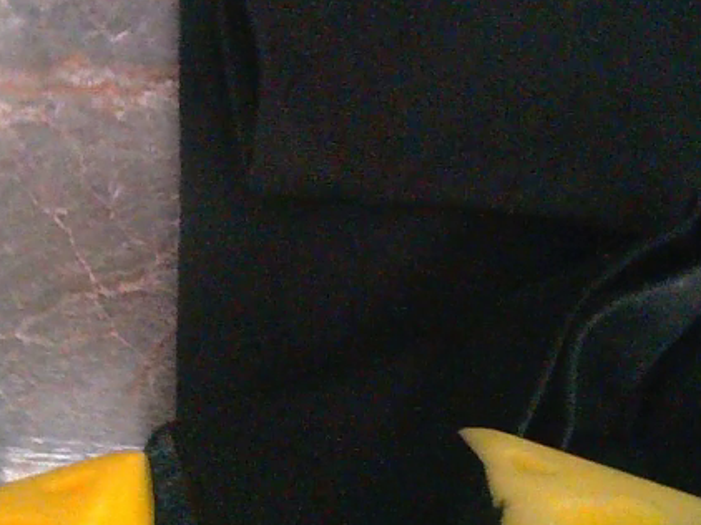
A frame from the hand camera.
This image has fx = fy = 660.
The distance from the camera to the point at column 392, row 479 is 11 cm.
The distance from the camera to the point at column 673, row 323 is 14 cm.
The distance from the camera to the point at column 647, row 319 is 13 cm.
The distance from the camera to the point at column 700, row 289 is 13 cm.
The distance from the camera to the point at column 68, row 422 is 12 cm.
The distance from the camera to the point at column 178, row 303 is 12 cm.
